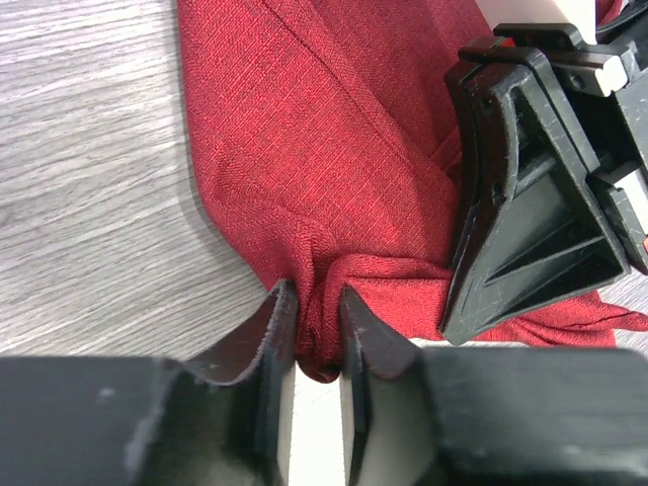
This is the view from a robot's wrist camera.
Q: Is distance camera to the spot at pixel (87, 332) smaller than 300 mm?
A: yes
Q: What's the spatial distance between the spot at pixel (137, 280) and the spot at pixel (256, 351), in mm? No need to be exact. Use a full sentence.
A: The distance of the spot at pixel (137, 280) from the spot at pixel (256, 351) is about 86 mm.
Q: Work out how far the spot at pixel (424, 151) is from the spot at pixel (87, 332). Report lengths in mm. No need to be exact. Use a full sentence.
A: The distance of the spot at pixel (424, 151) from the spot at pixel (87, 332) is about 163 mm.
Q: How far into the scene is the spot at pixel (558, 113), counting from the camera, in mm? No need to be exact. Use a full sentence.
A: In this image, the depth of the spot at pixel (558, 113) is roughly 122 mm.
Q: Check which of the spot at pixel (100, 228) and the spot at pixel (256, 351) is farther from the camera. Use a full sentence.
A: Ranking the spot at pixel (100, 228) and the spot at pixel (256, 351) by depth, the farther comes out as the spot at pixel (100, 228).
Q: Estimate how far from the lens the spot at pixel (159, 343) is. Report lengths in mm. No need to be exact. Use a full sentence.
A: The range from the camera to the spot at pixel (159, 343) is 153 mm.
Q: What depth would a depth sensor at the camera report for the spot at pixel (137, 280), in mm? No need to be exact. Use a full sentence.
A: From where the picture was taken, the spot at pixel (137, 280) is about 149 mm away.
